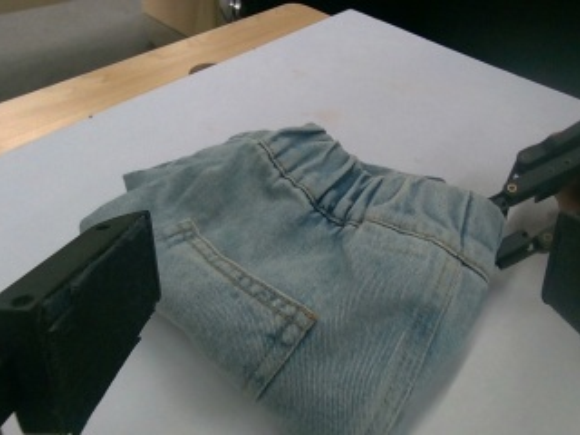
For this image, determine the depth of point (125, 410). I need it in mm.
187 millimetres
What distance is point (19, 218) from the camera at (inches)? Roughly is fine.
10 inches
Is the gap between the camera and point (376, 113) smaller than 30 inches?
yes
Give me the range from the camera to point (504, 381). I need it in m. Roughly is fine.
0.21 metres
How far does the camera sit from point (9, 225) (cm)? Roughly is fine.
26 centimetres
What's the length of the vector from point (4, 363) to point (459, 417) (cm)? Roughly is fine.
20 centimetres
